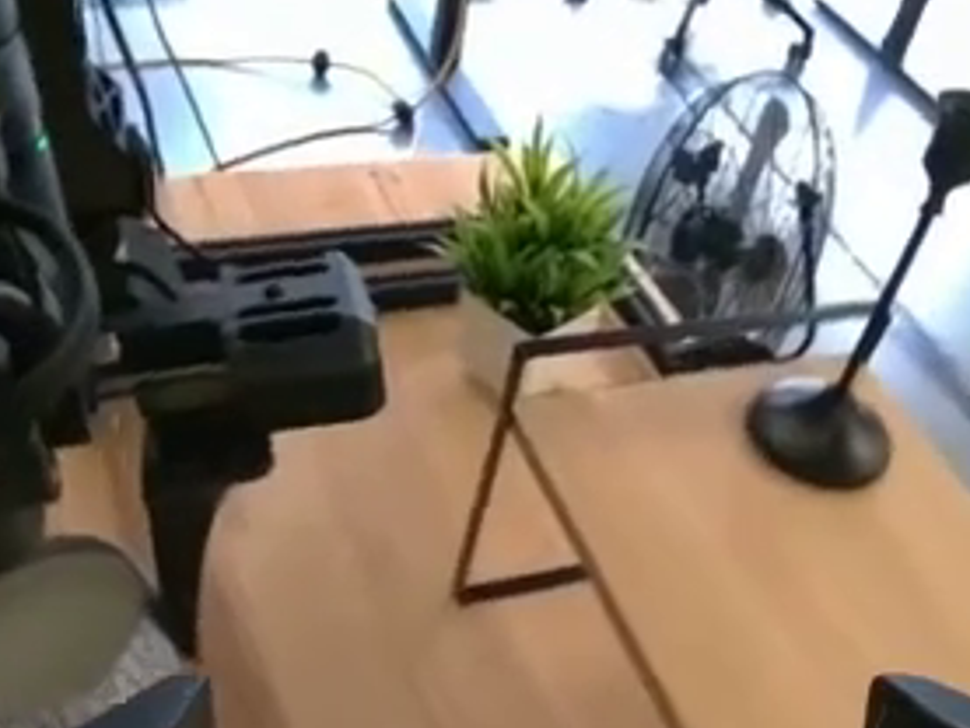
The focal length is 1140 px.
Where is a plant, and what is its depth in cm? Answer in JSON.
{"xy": [541, 253], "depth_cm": 65.3}
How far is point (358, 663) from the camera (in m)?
0.59
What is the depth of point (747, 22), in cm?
328.5
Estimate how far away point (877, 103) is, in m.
3.13
